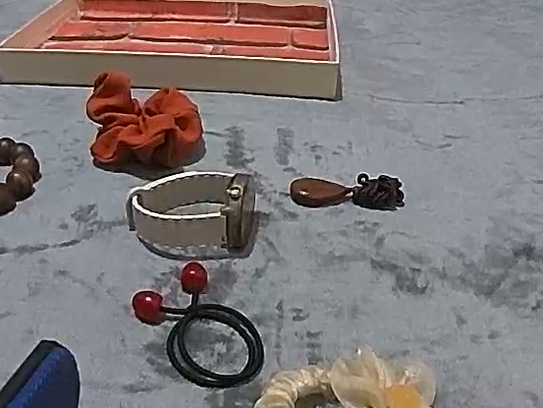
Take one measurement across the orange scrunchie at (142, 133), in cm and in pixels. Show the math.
True size ≈ 7.8 cm
Edges: (93, 122), (200, 117)
Size in the image = √((200 − 93)² + (122 − 117)²) = 107 px
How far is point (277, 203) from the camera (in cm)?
40.0
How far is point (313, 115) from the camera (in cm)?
52.1
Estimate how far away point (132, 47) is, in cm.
62.7
